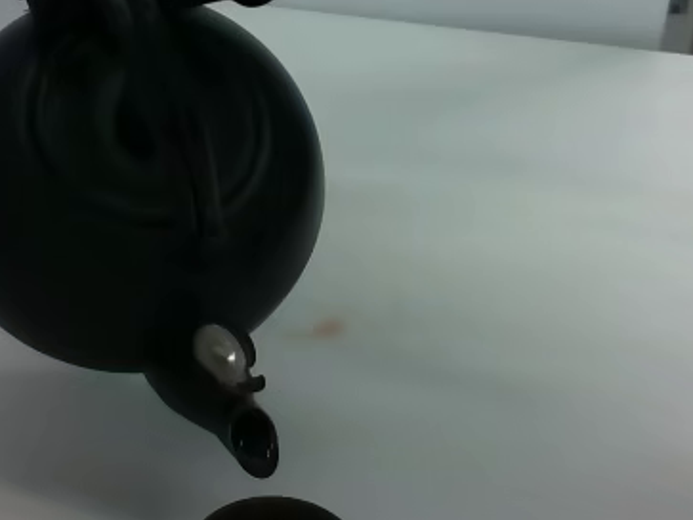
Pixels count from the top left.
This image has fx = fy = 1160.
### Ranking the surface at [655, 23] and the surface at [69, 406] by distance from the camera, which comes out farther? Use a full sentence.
Measured from the camera, the farther of the surface at [655, 23] and the surface at [69, 406] is the surface at [655, 23].

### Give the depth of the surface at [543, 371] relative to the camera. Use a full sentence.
From the lens, the surface at [543, 371] is about 47.6 cm away.

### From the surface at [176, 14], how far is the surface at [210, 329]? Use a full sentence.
Going straight from the surface at [176, 14] to the surface at [210, 329] covers 9.9 cm.

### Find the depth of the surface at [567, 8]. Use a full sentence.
The distance between the lens and the surface at [567, 8] is 82.7 cm.

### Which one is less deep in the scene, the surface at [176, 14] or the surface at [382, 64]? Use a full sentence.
Looking at the surface at [176, 14] and the surface at [382, 64], the camera sits closer to the surface at [176, 14].

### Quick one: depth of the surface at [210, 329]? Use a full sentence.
The camera depth at the surface at [210, 329] is 35.4 cm.

